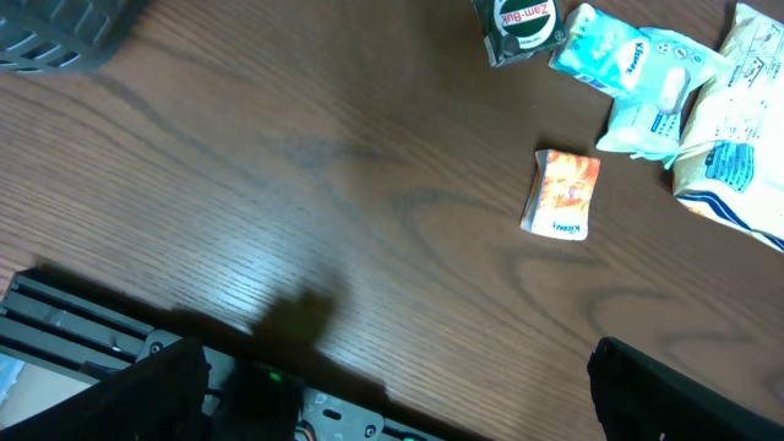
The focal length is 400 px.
**Question:** Which way should you move, and how far in each direction, so you point directly at the white-and-blue bag located at (741, 116)?
**Answer:** Right 31.0 centimeters, up 0.1 centimeters.

**Question:** fingertips to the round tin located at (521, 25) under 80 centimeters? True or false?
**Answer:** True.

**Question:** Teleop check — nudging the hand 42 centimeters forward, would it still be short of the white-and-blue bag located at (741, 116)? True or false?
**Answer:** False.

**Question:** Distance the end effector must still advance to come level with the small orange sachet located at (564, 194)?
**Answer:** Approx. 24.0 centimeters.

